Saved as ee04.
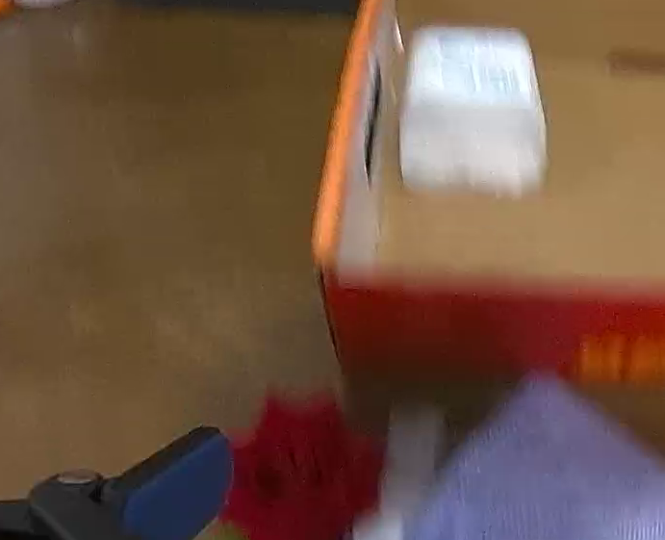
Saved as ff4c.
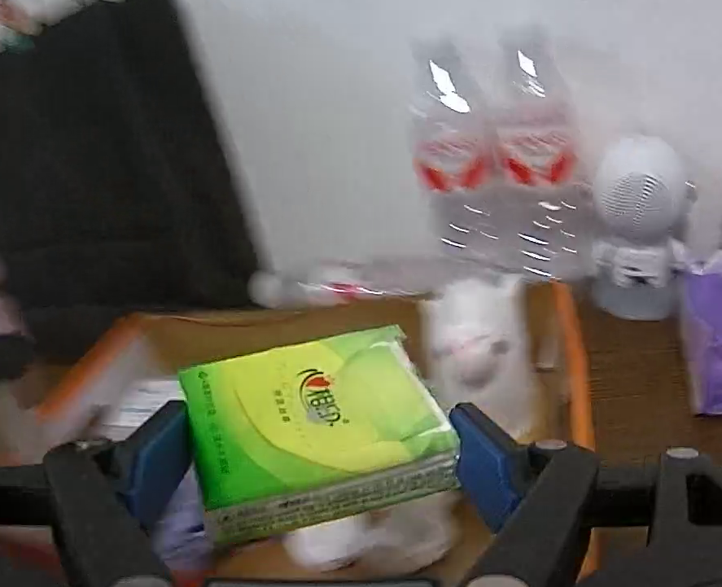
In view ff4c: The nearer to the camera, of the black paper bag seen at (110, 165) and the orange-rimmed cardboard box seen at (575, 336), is the orange-rimmed cardboard box.
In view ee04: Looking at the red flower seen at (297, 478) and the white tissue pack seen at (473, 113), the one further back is the white tissue pack.
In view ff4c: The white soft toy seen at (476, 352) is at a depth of 273 millimeters.
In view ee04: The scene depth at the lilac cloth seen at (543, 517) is 185 millimeters.
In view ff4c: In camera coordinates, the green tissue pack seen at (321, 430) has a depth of 127 millimeters.
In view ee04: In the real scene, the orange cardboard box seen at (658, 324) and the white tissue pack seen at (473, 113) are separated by 131 millimeters, point to point.
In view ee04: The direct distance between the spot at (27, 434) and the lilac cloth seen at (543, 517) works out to 200 millimeters.
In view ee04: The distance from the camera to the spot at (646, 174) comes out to 323 millimeters.
